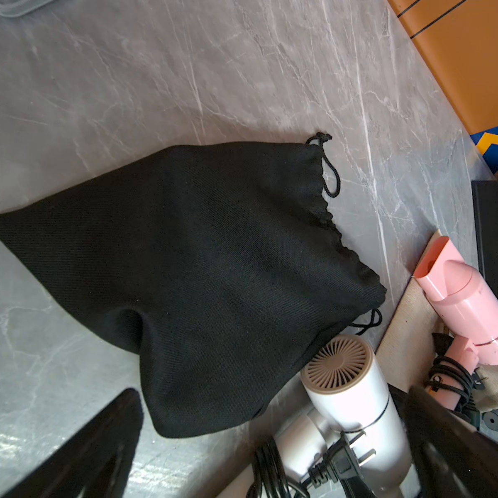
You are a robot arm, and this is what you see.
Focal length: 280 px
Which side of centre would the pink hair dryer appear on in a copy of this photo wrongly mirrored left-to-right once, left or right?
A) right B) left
B
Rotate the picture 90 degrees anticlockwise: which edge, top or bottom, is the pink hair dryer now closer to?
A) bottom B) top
B
